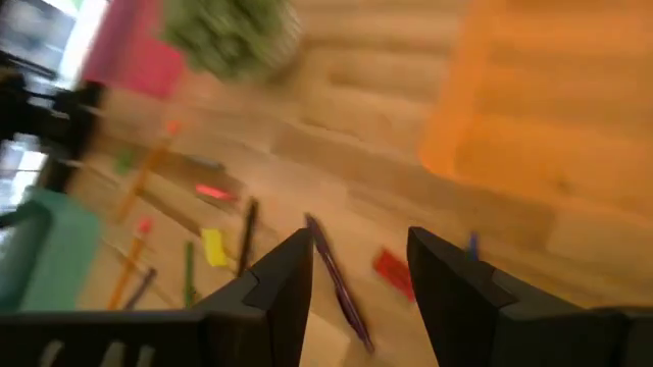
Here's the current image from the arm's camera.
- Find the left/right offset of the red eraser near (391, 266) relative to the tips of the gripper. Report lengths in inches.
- 1.6in right
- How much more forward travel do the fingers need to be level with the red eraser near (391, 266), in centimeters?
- 15.0cm
